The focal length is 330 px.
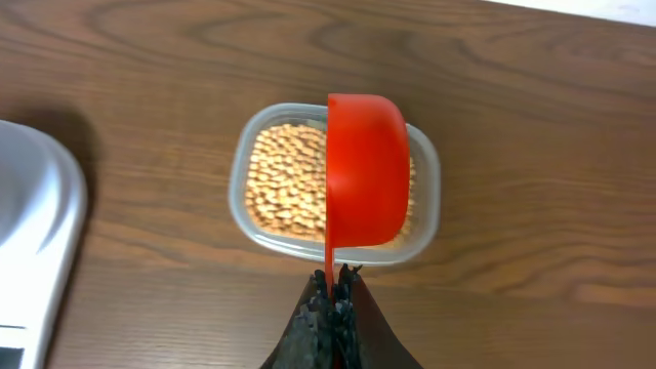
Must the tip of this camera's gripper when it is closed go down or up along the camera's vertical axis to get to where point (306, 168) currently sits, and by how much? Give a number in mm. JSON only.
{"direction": "up", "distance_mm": 46}

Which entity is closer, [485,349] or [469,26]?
[485,349]

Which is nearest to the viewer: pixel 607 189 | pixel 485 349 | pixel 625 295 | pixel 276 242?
pixel 276 242

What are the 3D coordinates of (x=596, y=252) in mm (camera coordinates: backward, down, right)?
(-349, 74, 288)

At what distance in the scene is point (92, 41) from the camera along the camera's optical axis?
0.341m

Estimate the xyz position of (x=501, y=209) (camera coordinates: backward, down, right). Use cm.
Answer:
(-35.0, 2.8, 18.7)

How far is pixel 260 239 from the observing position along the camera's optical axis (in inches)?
9.52

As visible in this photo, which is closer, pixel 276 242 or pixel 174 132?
pixel 276 242

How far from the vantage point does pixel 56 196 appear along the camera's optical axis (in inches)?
10.40

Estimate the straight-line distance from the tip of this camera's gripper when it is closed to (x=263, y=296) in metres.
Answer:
0.219

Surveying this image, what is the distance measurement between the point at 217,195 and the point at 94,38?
0.704 ft

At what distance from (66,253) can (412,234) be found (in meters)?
0.283

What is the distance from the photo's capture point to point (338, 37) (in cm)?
37.7

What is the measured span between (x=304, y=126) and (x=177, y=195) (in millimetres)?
138

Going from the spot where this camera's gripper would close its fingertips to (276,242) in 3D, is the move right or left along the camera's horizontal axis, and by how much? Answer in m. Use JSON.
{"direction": "left", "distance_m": 0.035}

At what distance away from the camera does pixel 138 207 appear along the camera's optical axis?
0.995 feet

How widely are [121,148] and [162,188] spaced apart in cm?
5.7

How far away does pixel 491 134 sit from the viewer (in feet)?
1.222

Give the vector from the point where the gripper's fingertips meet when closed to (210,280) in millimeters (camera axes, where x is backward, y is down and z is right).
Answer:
(-200, 52, -101)

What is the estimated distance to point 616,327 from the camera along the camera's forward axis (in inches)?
12.86

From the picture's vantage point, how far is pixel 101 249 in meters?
0.291

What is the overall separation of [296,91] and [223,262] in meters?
0.187

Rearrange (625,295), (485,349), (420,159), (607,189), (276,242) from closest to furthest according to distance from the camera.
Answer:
(276,242) < (420,159) < (485,349) < (625,295) < (607,189)

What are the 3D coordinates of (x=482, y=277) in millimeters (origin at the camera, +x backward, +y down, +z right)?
(-327, 93, 155)

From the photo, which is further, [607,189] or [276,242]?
[607,189]

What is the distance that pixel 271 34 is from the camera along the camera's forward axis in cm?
36.8
